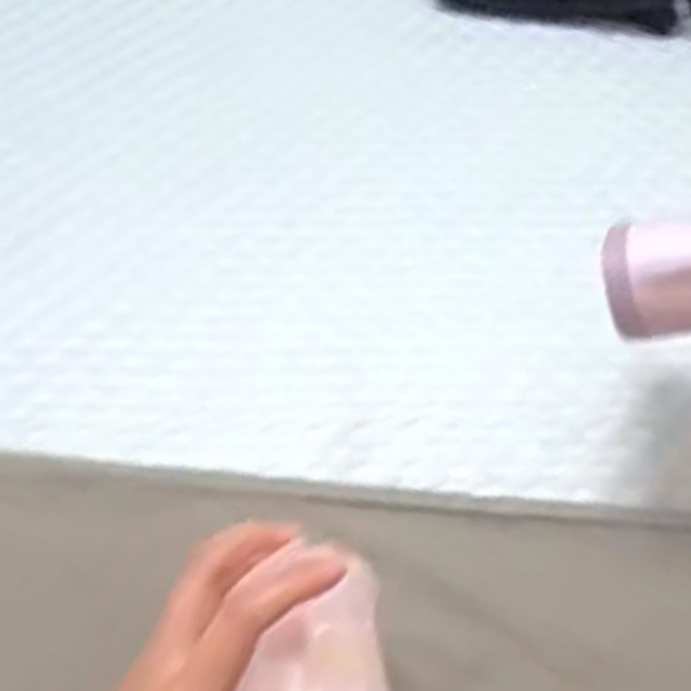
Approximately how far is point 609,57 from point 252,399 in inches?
13.98

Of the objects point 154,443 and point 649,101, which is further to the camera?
point 649,101

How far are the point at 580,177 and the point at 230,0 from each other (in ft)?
0.945

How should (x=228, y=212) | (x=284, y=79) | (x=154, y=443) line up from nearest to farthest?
(x=154, y=443), (x=228, y=212), (x=284, y=79)

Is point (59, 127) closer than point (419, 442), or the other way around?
point (419, 442)

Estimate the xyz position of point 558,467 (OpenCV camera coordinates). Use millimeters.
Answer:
(109, 62, 563)

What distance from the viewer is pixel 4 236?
25.38 inches

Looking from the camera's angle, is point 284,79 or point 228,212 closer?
point 228,212

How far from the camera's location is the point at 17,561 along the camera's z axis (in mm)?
531

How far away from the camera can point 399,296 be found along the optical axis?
0.623 meters

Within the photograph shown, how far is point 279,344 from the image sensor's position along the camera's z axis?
596 mm

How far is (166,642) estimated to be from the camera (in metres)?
0.403

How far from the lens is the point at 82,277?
0.624 m

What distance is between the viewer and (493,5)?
75.4 cm

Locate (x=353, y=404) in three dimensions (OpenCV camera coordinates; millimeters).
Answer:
(4, 31, 582)

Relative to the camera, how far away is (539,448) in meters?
0.564

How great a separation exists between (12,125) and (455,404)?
1.155 ft

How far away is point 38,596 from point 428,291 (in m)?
0.268

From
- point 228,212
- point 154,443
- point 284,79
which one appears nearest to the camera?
point 154,443

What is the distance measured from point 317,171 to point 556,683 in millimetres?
332

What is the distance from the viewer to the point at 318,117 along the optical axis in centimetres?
69.9

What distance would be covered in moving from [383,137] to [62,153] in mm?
210

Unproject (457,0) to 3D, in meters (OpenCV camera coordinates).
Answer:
(0.081, -0.247, 0.757)
